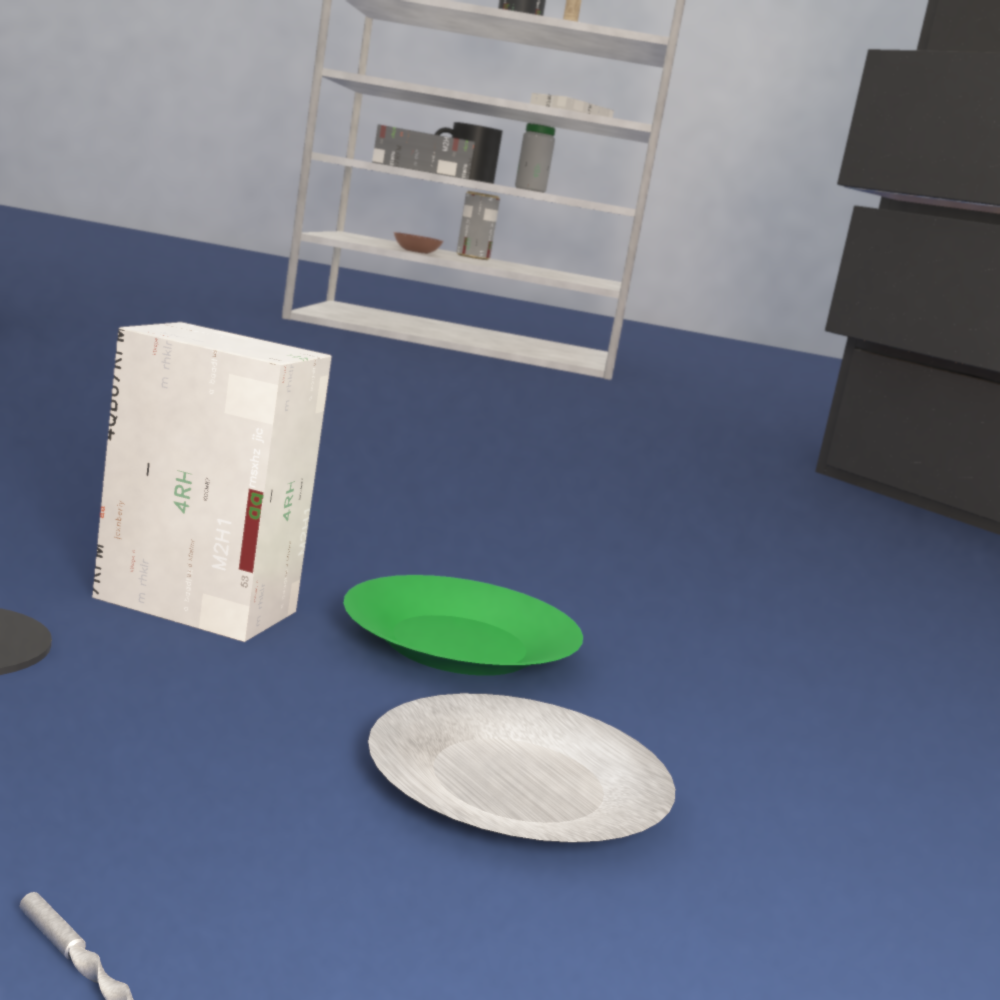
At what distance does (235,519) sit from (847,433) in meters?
1.036

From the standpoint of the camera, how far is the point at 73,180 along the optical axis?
3576mm

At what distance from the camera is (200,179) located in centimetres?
353.5

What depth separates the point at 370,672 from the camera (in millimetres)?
707

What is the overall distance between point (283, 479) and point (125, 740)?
19.3 cm

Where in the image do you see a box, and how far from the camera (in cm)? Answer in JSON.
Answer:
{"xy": [209, 477], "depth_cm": 70.4}

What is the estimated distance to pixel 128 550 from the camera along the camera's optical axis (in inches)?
28.70

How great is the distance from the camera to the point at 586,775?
616 mm

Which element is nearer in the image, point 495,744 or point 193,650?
point 495,744

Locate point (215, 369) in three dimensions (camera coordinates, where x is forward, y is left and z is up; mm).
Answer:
(690, 160, 73)

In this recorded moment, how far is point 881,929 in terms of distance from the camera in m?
0.530

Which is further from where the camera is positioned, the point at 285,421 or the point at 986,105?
the point at 986,105

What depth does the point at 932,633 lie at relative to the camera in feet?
3.210

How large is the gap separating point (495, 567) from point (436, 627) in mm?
169

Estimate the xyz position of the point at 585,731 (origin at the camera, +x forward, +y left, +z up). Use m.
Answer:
(0.649, -0.045, -0.123)

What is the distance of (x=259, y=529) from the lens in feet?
2.298

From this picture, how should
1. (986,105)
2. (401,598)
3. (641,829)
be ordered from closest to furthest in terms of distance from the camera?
1. (641,829)
2. (401,598)
3. (986,105)

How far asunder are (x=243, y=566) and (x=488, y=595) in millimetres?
187
